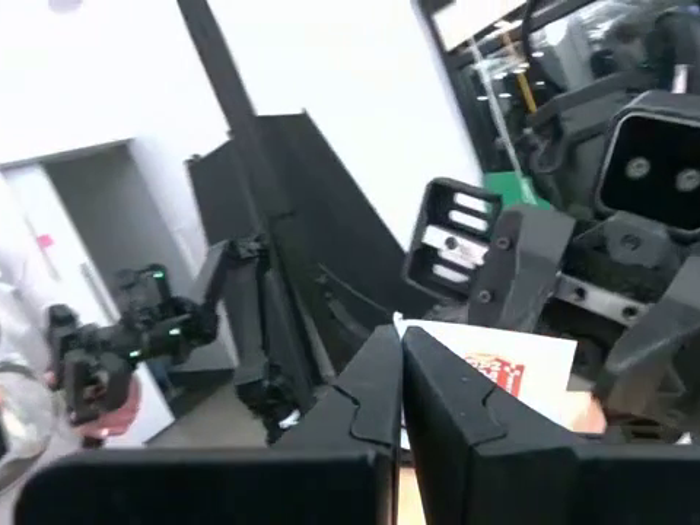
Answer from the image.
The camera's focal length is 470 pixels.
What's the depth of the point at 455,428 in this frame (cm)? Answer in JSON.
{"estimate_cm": 6.4}
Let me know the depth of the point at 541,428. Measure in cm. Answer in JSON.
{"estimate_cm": 6.0}
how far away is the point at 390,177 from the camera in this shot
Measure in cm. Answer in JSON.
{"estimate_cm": 352.7}
